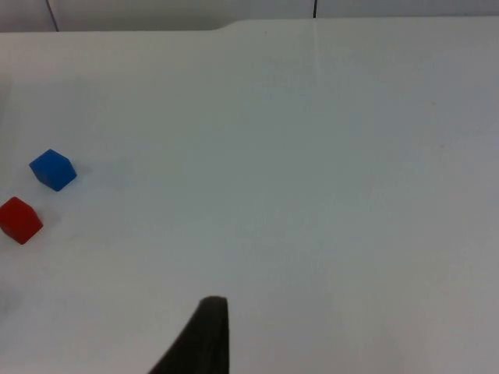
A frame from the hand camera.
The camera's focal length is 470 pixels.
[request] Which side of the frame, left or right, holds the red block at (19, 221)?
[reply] left
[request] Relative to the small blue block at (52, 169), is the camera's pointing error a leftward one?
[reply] no
